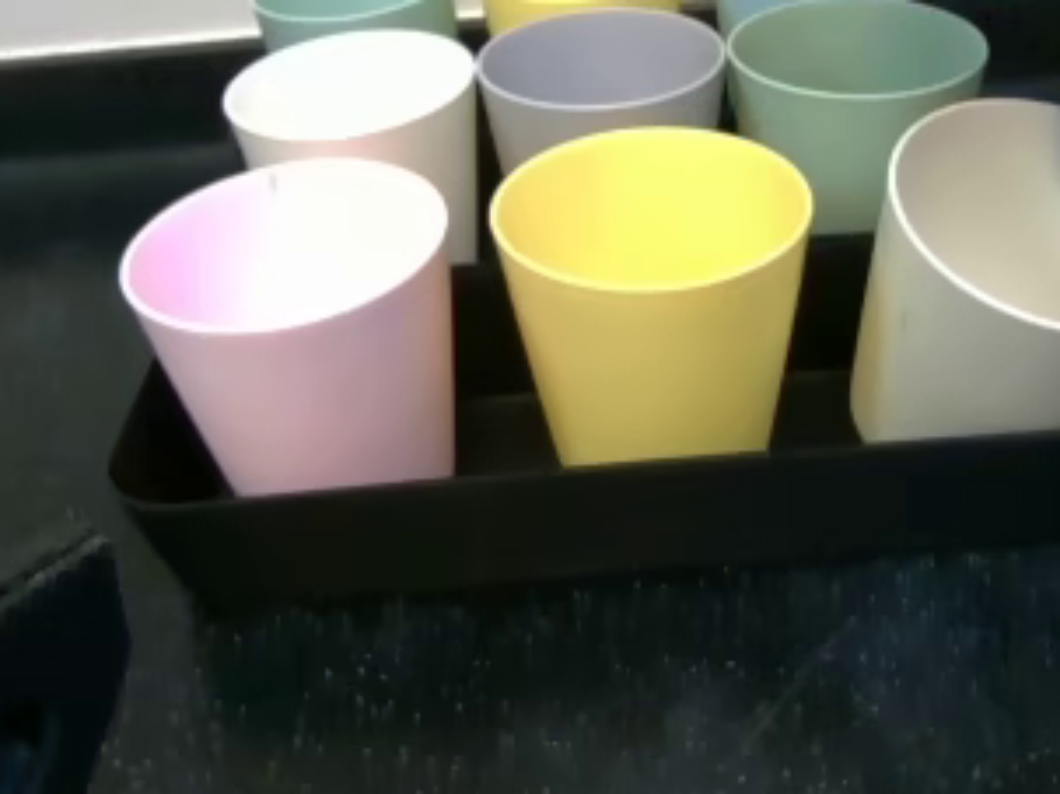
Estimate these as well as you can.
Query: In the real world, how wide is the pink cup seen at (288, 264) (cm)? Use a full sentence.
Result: The width across the pink cup seen at (288, 264) works out to 6.7 cm.
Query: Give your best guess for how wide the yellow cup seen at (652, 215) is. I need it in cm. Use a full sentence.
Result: The true width of the yellow cup seen at (652, 215) is 6.5 cm.
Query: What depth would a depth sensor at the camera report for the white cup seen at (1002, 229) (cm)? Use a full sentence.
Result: The white cup seen at (1002, 229) sits 29.1 cm from the camera.
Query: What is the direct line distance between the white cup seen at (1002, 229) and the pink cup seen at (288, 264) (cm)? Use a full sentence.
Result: A string stretched from the white cup seen at (1002, 229) to the pink cup seen at (288, 264) would measure 18.6 cm.
